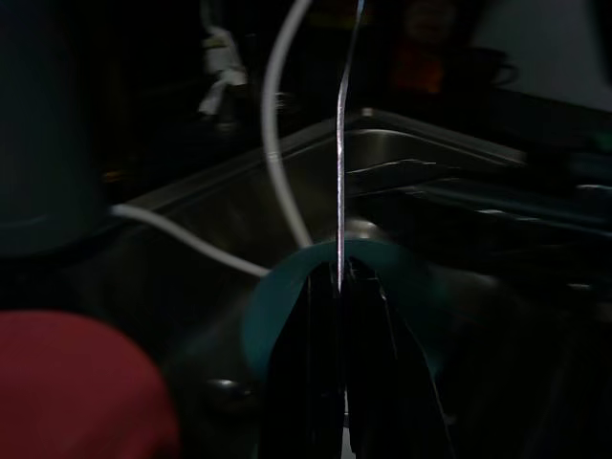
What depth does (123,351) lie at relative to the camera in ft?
0.704

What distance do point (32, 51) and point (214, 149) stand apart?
0.226 meters

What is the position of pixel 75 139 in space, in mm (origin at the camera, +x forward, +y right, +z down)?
(294, -177, -67)

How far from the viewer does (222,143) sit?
0.466 meters

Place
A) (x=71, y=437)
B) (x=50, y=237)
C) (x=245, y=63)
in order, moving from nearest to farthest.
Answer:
(x=71, y=437), (x=50, y=237), (x=245, y=63)

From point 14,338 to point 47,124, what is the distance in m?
0.143

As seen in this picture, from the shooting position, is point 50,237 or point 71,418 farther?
point 50,237

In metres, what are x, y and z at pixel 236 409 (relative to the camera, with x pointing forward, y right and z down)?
(0.394, -0.073, 0.187)

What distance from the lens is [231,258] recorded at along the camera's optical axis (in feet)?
1.452

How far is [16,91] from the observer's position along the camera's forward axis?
0.795 ft

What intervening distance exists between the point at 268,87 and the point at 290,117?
0.594ft

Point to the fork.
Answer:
(340,172)

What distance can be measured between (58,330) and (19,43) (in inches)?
6.86

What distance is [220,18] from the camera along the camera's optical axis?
1.391 feet

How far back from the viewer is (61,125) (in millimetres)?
278

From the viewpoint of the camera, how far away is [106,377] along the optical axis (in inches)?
8.20

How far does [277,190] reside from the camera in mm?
344

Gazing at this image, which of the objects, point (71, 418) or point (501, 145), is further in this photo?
point (501, 145)
